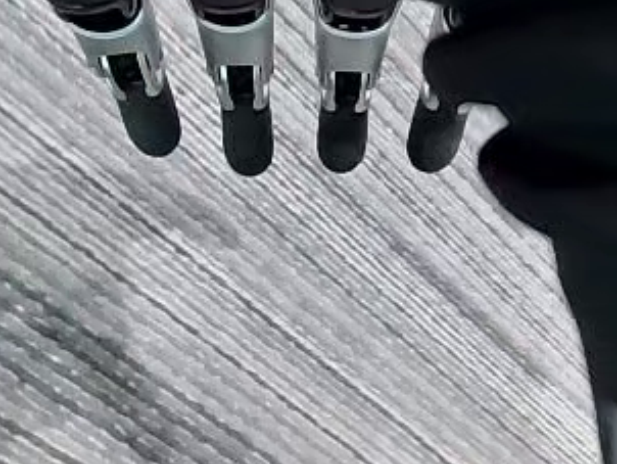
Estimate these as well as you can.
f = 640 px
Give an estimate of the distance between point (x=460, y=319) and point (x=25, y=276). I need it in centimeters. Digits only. 25.8
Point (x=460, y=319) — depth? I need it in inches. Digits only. 15.9
